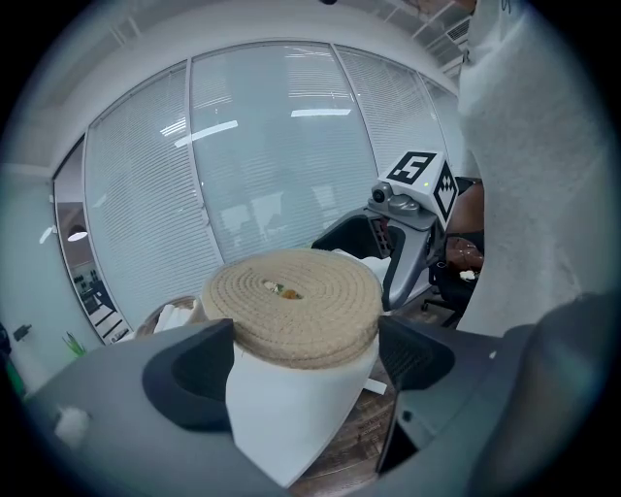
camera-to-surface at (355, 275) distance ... 0.117 m
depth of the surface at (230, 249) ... 0.754 m
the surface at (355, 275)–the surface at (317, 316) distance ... 0.048 m
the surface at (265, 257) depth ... 0.142 m
